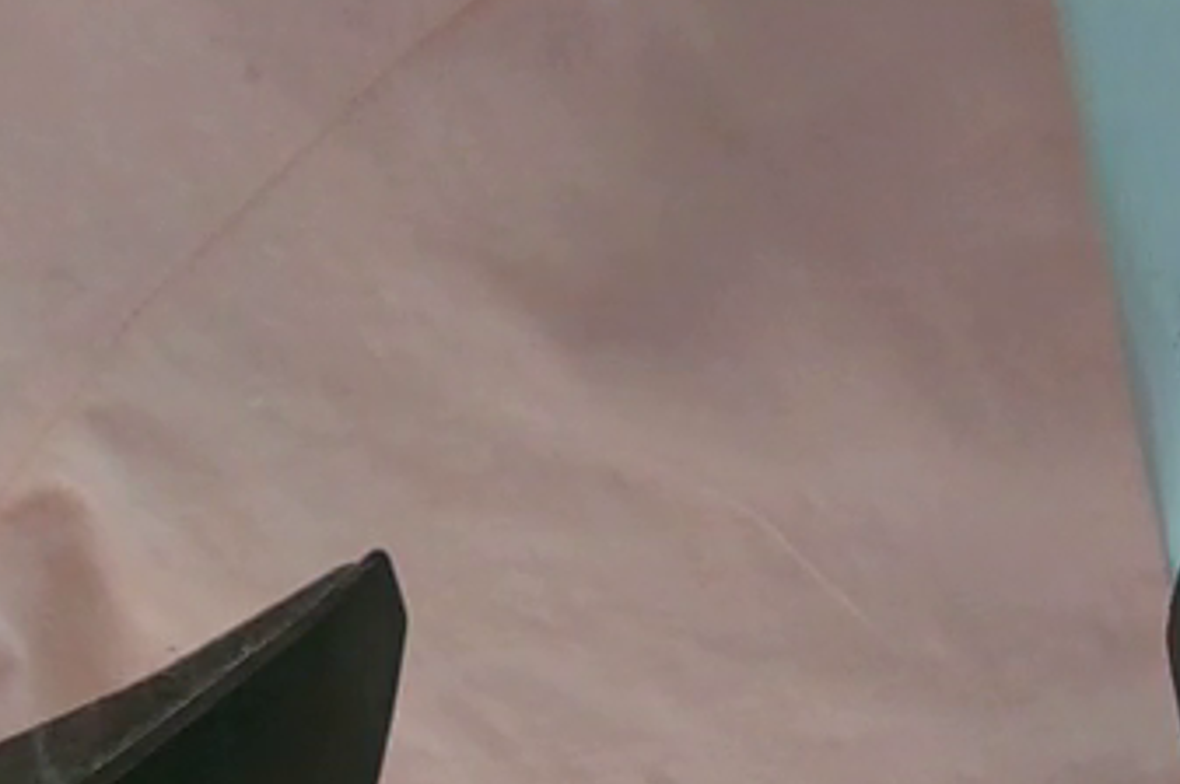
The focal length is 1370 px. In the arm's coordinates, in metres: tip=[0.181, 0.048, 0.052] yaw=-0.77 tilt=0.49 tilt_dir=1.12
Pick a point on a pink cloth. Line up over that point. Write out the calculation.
Pink cloth: pixel (351, 57)
Going straight down, the gripper lands at: (835, 431)
Error right in the picture: about -0.062 m
Error up in the picture: about 0.050 m
Picture right, in the arm's axes = (cos(yaw), sin(yaw)) = (cos(-0.77), sin(-0.77)) = (0.718, -0.696)
Picture up, in the arm's axes = (-sin(yaw), cos(yaw)) = (0.696, 0.718)
Move = error right * picture right + error up * picture up = -0.062 * (0.718, -0.696) + 0.050 * (0.696, 0.718) = (-0.010, 0.079) m
New position = tip + move = (0.181, 0.048) + (-0.010, 0.079) = (0.171, 0.127) m
Length of the move = sqrt((-0.010)^2 + 0.079^2) = 0.080 m
Lined up before moving (within 0.02 m)? 0.080 >= 0.02, so no
